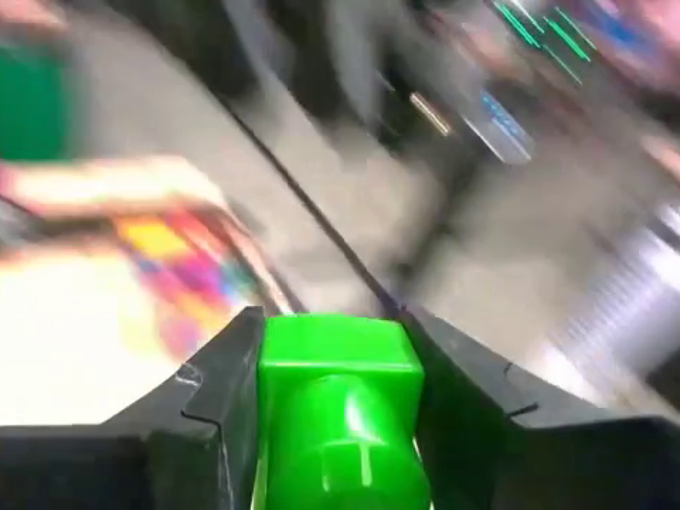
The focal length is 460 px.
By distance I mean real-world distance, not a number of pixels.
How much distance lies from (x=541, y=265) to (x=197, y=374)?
2.476m

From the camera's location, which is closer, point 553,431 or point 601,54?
point 553,431

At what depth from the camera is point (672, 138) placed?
117.09 inches

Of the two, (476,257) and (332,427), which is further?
(476,257)

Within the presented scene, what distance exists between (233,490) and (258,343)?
0.026 meters

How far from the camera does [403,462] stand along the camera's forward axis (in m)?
0.074

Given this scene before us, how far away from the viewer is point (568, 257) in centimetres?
243.1

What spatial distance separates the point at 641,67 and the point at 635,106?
0.231 meters

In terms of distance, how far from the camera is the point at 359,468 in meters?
0.070

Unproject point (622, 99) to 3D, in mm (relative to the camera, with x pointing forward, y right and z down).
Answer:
(2943, 1708, -943)

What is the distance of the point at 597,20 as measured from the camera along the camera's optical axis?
8.954 ft

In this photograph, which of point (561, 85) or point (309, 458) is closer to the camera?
point (309, 458)

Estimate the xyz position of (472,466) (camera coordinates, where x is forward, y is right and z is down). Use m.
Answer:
(0.073, 0.020, 0.032)

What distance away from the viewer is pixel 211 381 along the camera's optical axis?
0.220 feet

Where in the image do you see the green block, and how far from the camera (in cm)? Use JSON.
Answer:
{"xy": [340, 383], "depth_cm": 8.5}

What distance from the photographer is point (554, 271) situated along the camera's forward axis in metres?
2.339

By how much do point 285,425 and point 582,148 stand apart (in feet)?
11.378

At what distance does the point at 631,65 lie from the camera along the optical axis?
2.840 metres
